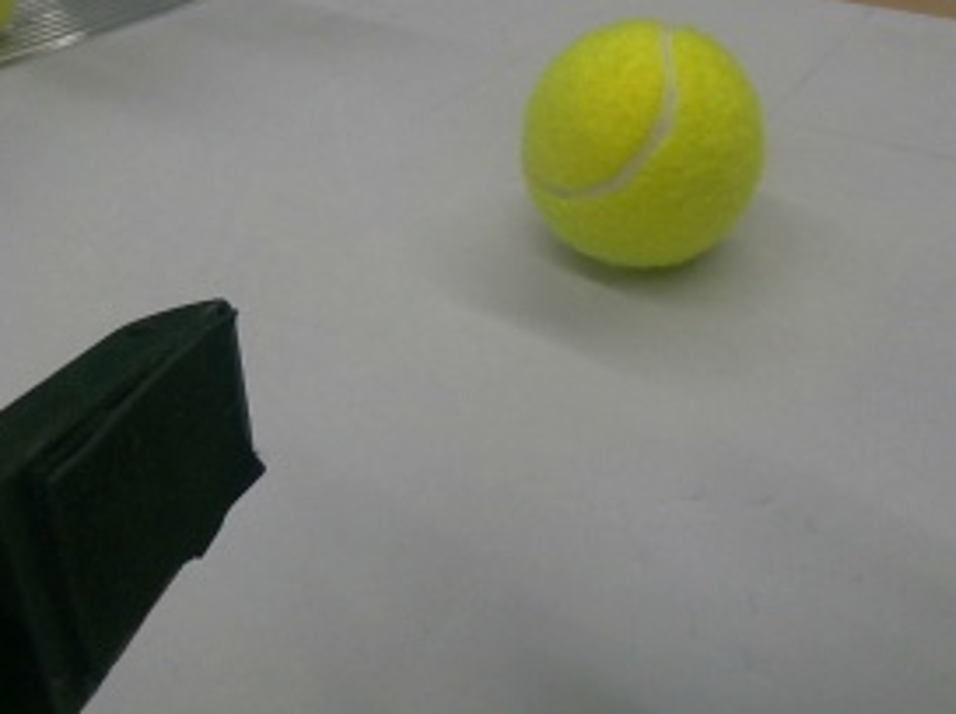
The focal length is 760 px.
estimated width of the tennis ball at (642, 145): 6.0 centimeters
